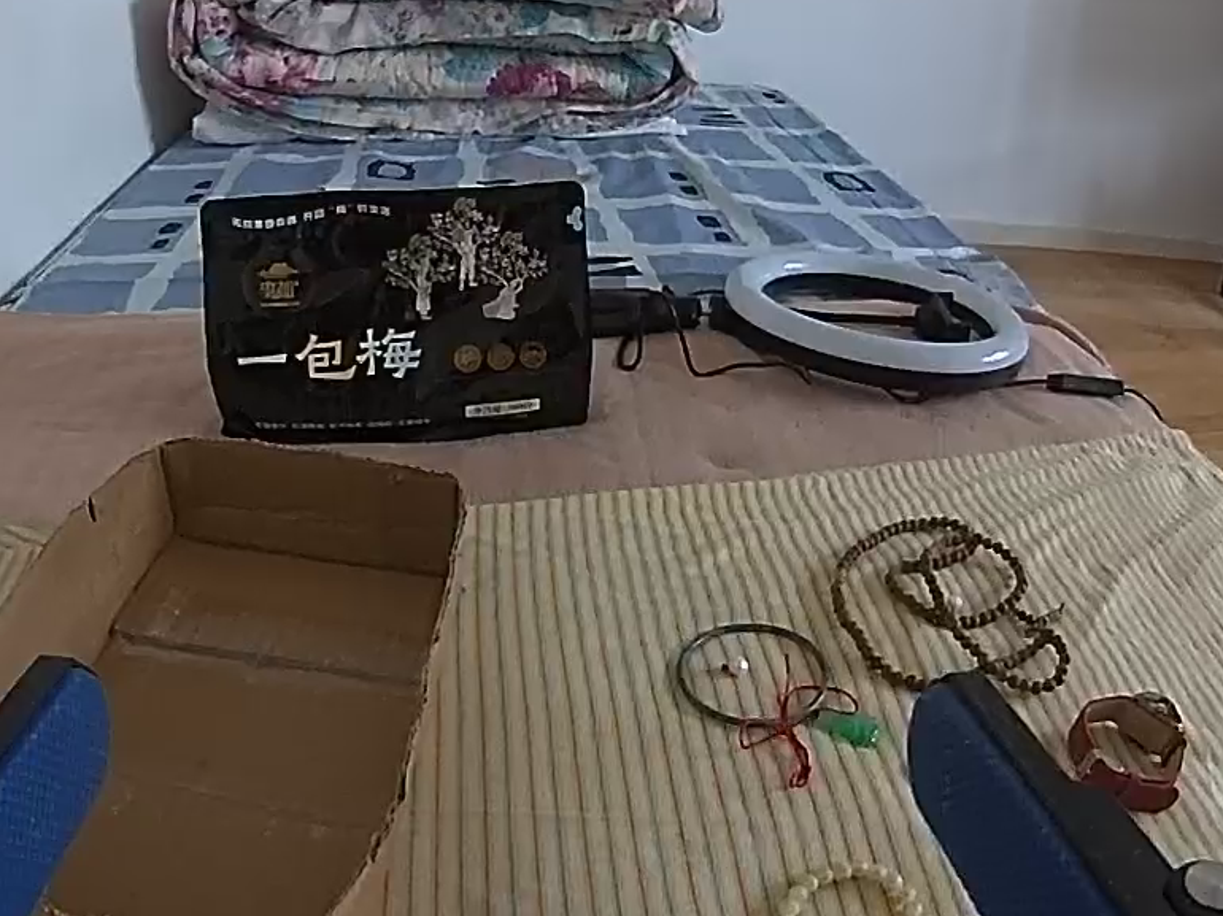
<question>On a centred gripper, which side is a bumper pad against the cardboard box seen at (x=253, y=600) least needed, right or left?</question>
<answer>Right.</answer>
<question>Drag the cardboard box seen at (x=253, y=600) horizontally toward the nearest side edge of the frame. Which of its sides is at the back, right or left?</question>
<answer>Right.</answer>
